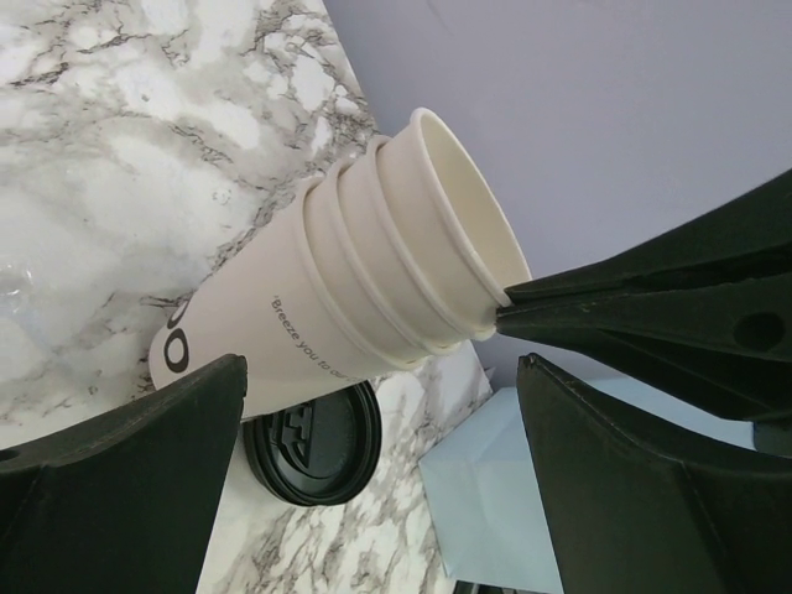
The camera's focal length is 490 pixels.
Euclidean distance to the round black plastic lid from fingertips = 0.17 m
